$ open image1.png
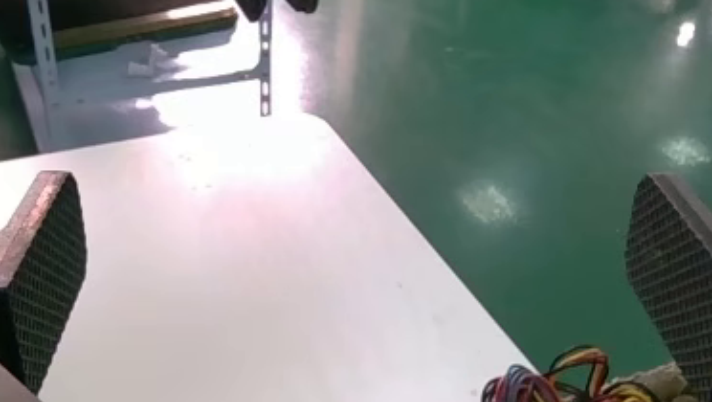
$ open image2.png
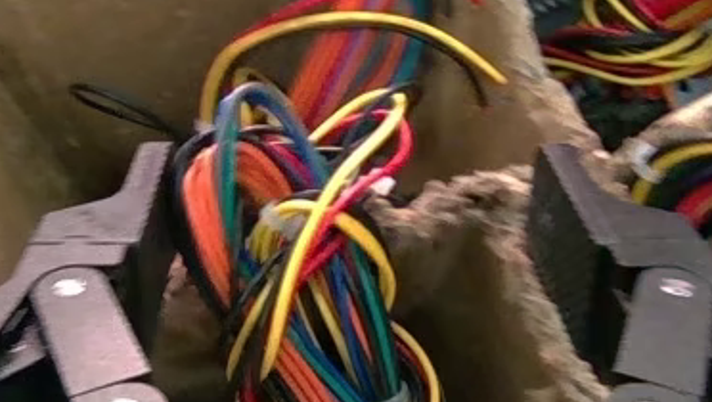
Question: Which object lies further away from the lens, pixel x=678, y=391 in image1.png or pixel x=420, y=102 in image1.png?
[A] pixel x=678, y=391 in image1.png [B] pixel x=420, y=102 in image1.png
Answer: B

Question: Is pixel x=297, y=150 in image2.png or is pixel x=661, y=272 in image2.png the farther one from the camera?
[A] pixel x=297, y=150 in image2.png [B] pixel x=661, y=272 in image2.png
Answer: A

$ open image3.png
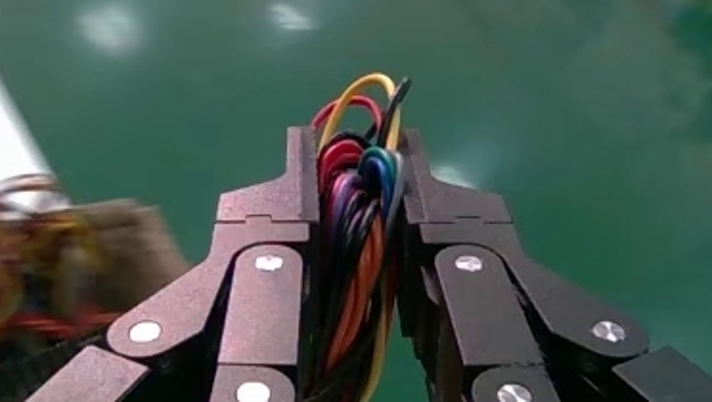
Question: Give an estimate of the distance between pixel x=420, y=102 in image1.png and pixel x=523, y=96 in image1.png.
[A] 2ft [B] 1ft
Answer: B

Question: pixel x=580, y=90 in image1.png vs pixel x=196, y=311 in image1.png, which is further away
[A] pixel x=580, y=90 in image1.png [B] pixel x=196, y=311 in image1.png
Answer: A

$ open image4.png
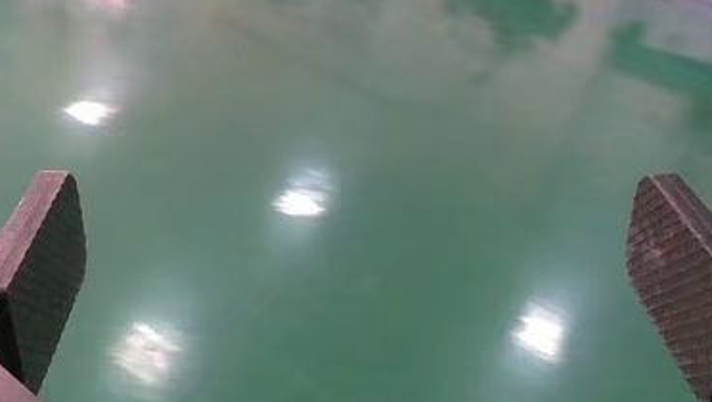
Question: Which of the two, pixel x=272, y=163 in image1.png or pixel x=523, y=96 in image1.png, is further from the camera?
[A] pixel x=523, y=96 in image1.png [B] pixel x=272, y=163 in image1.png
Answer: A

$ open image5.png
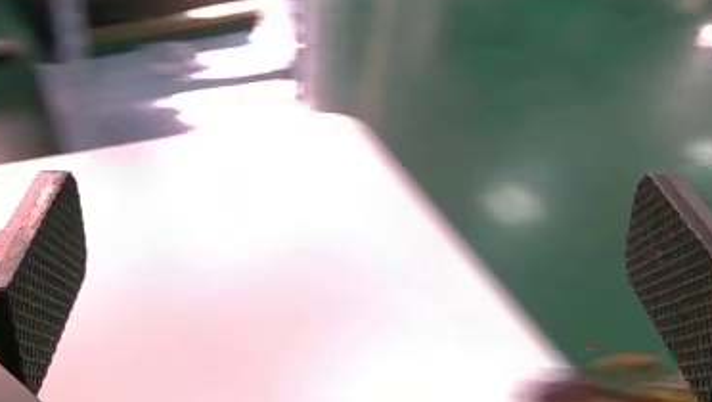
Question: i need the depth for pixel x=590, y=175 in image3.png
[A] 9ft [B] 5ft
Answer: A

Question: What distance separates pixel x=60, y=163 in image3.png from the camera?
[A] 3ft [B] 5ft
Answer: B

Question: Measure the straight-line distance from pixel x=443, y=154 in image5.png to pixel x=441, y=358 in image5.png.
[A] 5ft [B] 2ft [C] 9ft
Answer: A

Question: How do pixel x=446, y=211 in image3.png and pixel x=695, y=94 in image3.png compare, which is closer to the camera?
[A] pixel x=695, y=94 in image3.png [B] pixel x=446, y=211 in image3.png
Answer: B

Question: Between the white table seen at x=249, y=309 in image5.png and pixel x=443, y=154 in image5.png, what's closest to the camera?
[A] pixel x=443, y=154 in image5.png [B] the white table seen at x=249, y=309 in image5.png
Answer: B

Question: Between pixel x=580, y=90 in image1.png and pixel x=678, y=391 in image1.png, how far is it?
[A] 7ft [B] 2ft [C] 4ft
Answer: A

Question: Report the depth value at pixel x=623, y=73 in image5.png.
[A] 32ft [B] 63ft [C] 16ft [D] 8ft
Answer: D

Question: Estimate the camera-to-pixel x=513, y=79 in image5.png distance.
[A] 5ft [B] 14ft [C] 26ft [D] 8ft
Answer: D

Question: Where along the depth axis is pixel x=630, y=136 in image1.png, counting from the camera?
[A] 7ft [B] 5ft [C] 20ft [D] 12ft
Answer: A

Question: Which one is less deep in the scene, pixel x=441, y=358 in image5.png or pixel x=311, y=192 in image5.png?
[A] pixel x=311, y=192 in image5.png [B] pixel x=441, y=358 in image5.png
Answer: B

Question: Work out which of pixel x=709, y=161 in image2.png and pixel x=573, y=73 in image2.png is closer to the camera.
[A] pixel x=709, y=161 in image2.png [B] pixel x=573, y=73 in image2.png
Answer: A

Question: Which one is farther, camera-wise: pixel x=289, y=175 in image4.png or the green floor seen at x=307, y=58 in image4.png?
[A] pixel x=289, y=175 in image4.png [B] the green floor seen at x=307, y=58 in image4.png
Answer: B

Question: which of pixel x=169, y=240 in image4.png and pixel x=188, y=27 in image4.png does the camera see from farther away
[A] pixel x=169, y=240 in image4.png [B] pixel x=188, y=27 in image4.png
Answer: B

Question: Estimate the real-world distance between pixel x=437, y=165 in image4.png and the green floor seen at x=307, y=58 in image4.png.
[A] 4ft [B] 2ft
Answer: B

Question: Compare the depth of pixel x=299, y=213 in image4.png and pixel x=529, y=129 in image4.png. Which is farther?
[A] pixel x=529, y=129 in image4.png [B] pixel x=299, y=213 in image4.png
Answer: A

